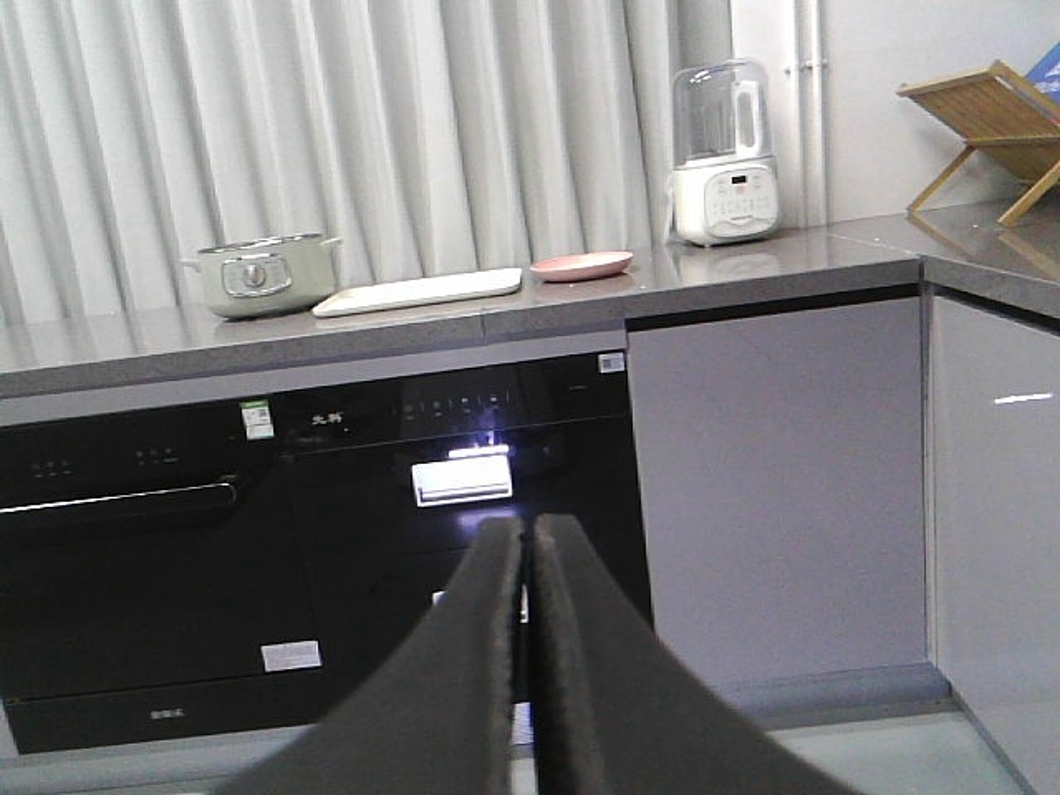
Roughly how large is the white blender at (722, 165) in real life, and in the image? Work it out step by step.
Physical size ≈ 36.3 cm
Endpoints: (716, 65), (728, 242)
Size in pixels = √((728 − 716)² + (242 − 65)²) = 177 px
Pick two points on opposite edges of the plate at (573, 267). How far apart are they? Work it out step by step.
Physical size ≈ 17.4 cm
Endpoints: (536, 273), (629, 260)
Size in pixels = √((629 − 536)² + (273 − 260)²) = 94 px
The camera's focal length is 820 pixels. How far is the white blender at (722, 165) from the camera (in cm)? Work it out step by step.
Distance from the camera = focal length × physical size ÷ size in pixels = 820 × 36.3 ÷ 177 = 168.2 cm
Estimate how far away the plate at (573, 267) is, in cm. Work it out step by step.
Distance from the camera = focal length × physical size ÷ size in pixels = 820 × 17.4 ÷ 94 = 151.8 cm
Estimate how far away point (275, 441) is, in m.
1.38
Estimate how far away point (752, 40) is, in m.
1.79
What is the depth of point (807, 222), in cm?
188.6
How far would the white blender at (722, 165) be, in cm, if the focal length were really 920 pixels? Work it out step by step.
Distance from the camera = focal length × physical size ÷ size in pixels = 920 × 36.3 ÷ 177 = 188.7 cm
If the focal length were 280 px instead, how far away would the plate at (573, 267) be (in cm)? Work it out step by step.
Distance from the camera = focal length × physical size ÷ size in pixels = 280 × 17.4 ÷ 94 = 51.8 cm
